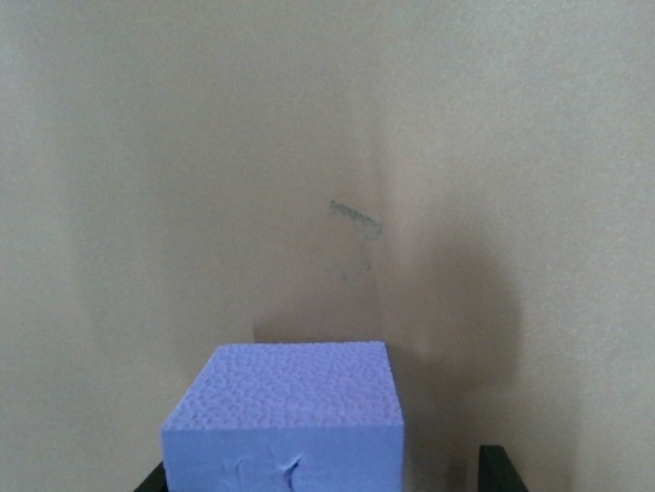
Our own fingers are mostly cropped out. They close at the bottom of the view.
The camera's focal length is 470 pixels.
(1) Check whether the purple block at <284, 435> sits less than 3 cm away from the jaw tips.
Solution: No.
